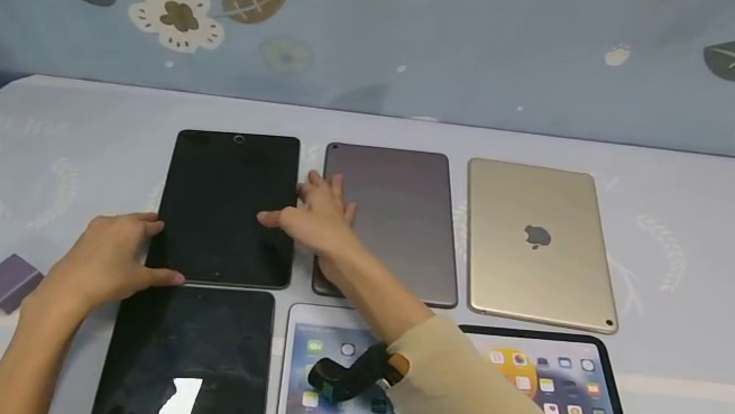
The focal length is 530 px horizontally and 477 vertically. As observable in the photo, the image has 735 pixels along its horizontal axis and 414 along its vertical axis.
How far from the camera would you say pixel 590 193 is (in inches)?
23.85

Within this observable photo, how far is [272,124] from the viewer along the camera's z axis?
59.9 cm

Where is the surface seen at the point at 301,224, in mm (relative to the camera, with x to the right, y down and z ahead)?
(-53, 16, 423)

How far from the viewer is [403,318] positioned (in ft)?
1.272

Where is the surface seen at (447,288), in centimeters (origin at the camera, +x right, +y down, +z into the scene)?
(7.3, 8.4, 50.5)

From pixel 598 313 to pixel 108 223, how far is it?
1.437 ft

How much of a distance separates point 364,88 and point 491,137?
0.161 metres

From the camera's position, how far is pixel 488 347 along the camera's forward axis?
0.475 metres

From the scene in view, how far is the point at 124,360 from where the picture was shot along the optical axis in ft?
1.393

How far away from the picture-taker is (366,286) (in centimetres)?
39.7

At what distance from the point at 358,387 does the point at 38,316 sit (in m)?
0.234

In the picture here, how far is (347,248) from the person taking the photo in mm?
407

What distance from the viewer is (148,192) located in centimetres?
50.9

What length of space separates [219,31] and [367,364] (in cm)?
39.0

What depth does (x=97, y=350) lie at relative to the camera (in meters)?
0.405

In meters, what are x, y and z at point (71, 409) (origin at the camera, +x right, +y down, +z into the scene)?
(-0.226, 0.173, 0.371)

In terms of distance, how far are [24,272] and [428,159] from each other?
42.1 cm
